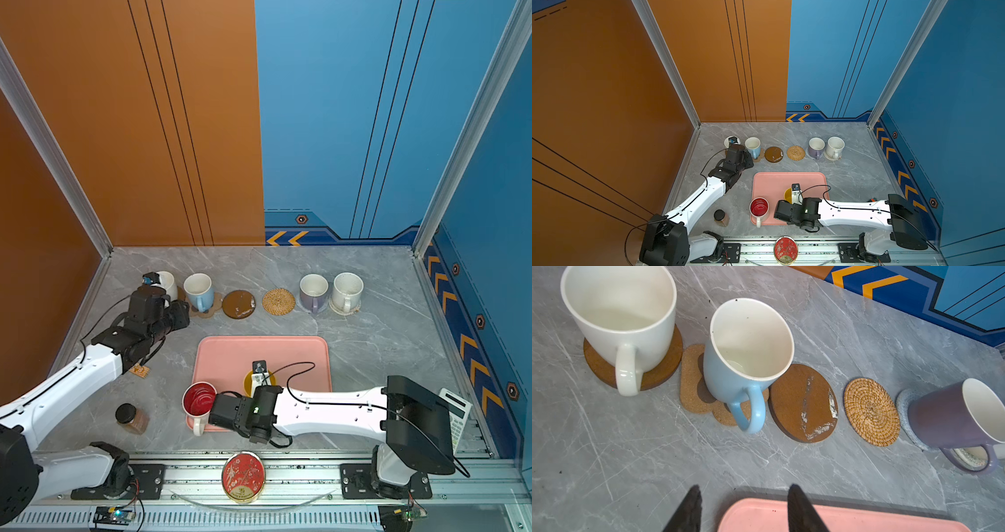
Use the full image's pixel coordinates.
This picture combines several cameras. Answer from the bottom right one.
Q1. Need to align with the white cup near (x=618, y=295): what's my horizontal and vertical correction? I need it in inches. Format: JSON Count right and up as positive.
A1. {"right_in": -4.9, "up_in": 2.2}

Q2. distance from camera to the paw-shaped coaster near (x=691, y=382)? I need it in inches. Format: JSON
A2. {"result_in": 10.8}

Q3. The paw-shaped coaster near (x=691, y=382) sideways from the fingers: how far? I need it in inches. Format: JSON Positive means right.
A3. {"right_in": -2.6}

Q4. What is the remaining forward travel for the fingers to reach the white cup near (x=618, y=295)? I need it in inches. Format: JSON
A4. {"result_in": 6.6}

Q5. How far off are the gripper fingertips from the brown coaster near (x=658, y=376)? I need it in inches. Format: JSON
A5. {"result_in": 8.0}

